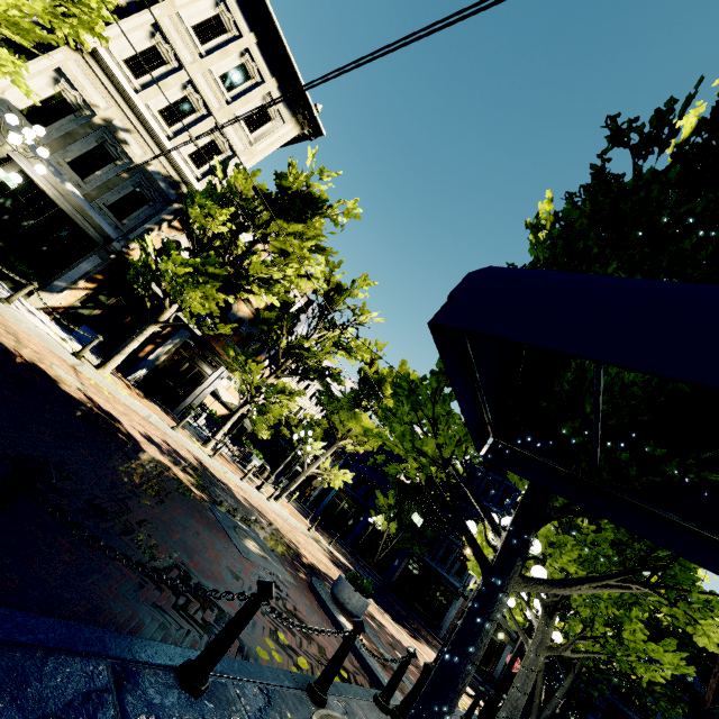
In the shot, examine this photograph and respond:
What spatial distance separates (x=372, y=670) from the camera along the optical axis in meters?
6.58

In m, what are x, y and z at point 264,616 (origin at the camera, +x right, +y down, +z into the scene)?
(-1.40, 3.79, 5.31)

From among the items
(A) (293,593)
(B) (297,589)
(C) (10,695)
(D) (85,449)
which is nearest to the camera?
(C) (10,695)

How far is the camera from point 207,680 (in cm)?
274

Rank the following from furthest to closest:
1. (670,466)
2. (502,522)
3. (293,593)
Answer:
(293,593), (502,522), (670,466)

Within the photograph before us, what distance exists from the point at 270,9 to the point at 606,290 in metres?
19.0

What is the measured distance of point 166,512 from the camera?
585 cm

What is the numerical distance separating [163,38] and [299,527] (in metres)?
21.0

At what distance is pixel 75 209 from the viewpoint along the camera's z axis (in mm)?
12500

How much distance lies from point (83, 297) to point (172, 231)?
4231 mm

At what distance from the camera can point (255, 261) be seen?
1205 cm

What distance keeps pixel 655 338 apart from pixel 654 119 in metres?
4.59

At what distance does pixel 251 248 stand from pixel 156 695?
12.8 m

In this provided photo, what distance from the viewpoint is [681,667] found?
21.6 feet

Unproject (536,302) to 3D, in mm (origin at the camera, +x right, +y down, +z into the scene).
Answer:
(1115, -358, 2266)

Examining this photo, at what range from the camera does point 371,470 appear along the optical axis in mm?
38750

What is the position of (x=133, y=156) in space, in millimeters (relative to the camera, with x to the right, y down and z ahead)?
(-8334, -7465, 13234)

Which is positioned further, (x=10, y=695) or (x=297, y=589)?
(x=297, y=589)

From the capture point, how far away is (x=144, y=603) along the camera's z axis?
338 cm

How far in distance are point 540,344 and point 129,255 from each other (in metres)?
16.4

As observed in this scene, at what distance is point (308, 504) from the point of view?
39094mm

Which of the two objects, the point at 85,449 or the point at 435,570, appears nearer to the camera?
the point at 85,449

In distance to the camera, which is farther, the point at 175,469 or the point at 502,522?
the point at 175,469
